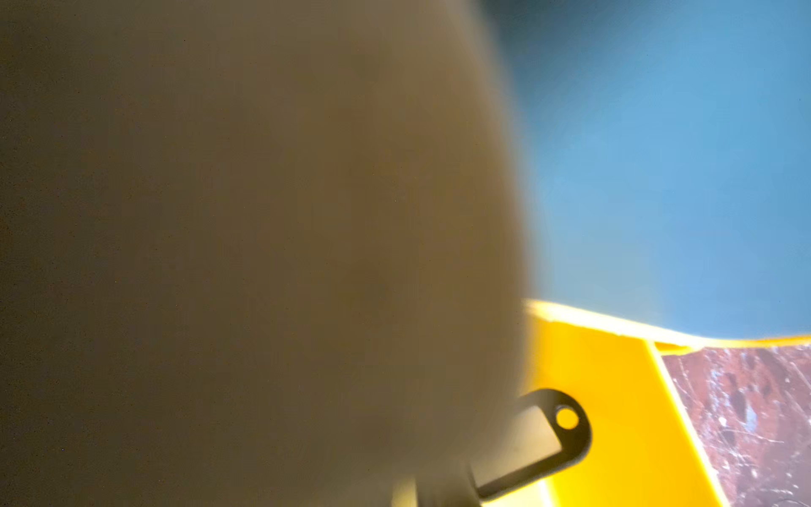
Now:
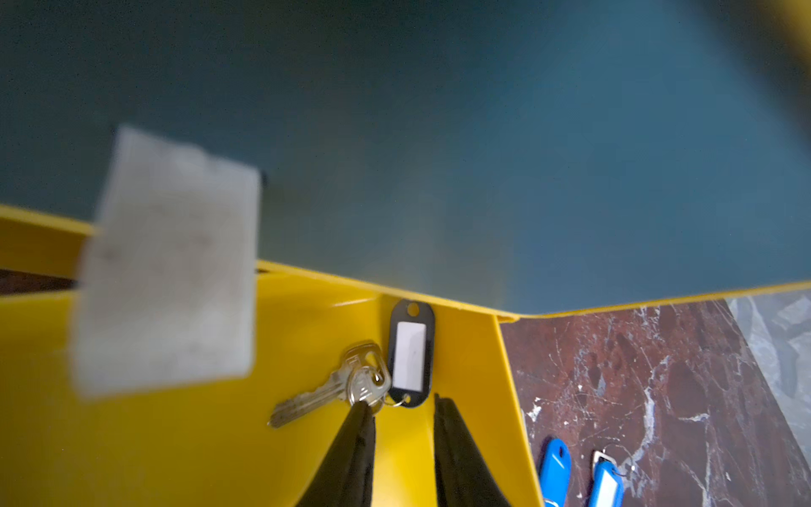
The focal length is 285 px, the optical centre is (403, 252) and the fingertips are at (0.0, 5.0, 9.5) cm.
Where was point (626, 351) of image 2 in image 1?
[773, 369]
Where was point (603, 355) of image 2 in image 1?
[744, 375]
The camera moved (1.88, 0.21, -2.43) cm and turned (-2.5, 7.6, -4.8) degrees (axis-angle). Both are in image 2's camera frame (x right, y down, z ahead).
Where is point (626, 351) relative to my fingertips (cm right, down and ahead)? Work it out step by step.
Same point in image 1: (773, 369)
Lens distortion: small
With the camera's turn undone = (773, 369) rotated by (2.5, -7.6, 4.8) degrees = (673, 364)
Shift in x = 673 − 626 = 47 px
Pixels from centre = 673 − 403 = 270 px
Depth = (focal length × move right − pixels from centre × move ahead) ÷ shift = (285 × 1.88 − 270 × (-2.43)) ÷ 47 = (535.8 − (-656.1)) ÷ 47 = 1191.9 ÷ 47 = 25.4 cm
Right of the camera ≈ 20.0 cm
Down from the camera ≈ 8.3 cm
From the fingertips = (right, down, depth) − fingertips = (20.0, 8.3, 25.4) − (0.0, 5.0, 9.5) = (20.0, 3.3, 15.9) cm
Between the fingers? no
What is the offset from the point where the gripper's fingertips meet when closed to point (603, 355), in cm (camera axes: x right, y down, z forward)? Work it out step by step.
Same point in image 1: (744, 375)
Lens distortion: small
With the camera's turn undone = (744, 375) rotated by (2.5, -7.6, 4.8) degrees = (651, 369)
Shift in x = 651 − 603 = 48 px
Pixels from centre = 651 − 403 = 248 px
Depth = (focal length × move right − pixels from centre × move ahead) ÷ shift = (285 × 1.88 − 248 × (-2.43)) ÷ 48 = (535.8 − (-602.64)) ÷ 48 = 1138.44 ÷ 48 = 23.7 cm
Right of the camera ≈ 16.7 cm
Down from the camera ≈ 8.1 cm
From the fingertips = (right, down, depth) − fingertips = (16.7, 8.1, 23.7) − (0.0, 5.0, 9.5) = (16.7, 3.1, 14.2) cm
Between the fingers? no
